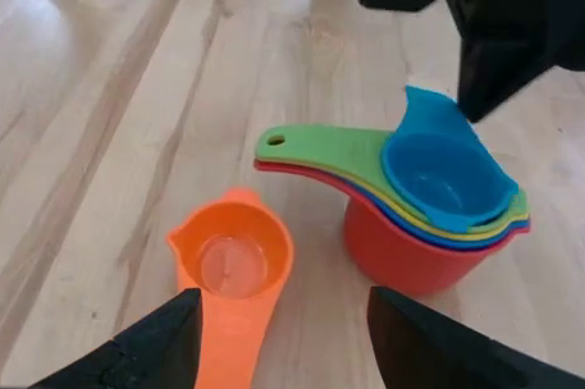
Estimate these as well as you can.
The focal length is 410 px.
Q1. If the photo were rotated 90 degrees counterclockwise, would the orange measuring cup at pixel column 232, row 243 appear above or below the light blue cup at pixel column 444, row 173?
A1. below

Q2. Which is safer from a crop that removes the top part of the photo, the light blue cup at pixel column 444, row 173 or the orange measuring cup at pixel column 232, row 243?
A2. the orange measuring cup

Q3. Plotting raw top-origin pixel (x, y) centers on a standard y-up chart, which point sits nearer the chart's bottom, the orange measuring cup at pixel column 232, row 243 or the light blue cup at pixel column 444, row 173?
A3. the light blue cup

Q4. Knock the light blue cup at pixel column 444, row 173 into the orange measuring cup at pixel column 232, row 243: which way does the orange measuring cup at pixel column 232, row 243 go on camera, right or left?
A4. left

